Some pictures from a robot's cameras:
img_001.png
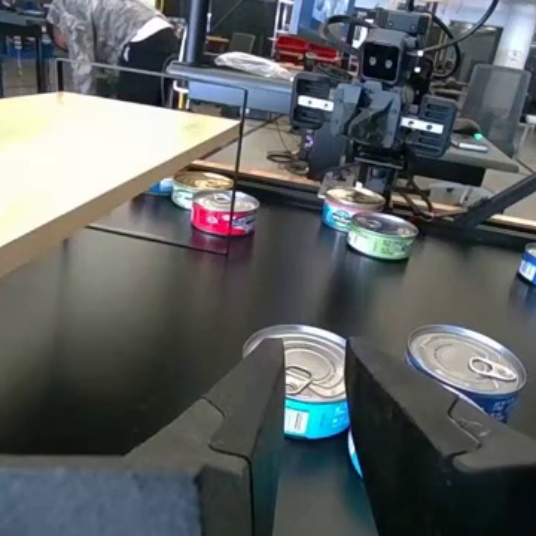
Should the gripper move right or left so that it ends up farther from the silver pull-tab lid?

left

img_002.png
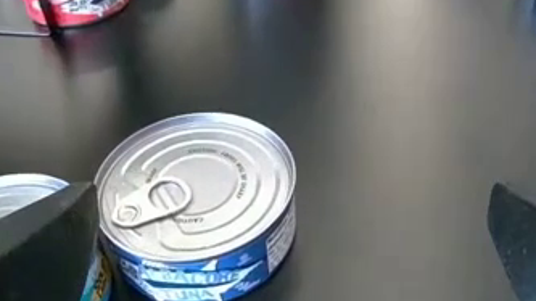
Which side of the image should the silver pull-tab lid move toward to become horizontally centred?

right

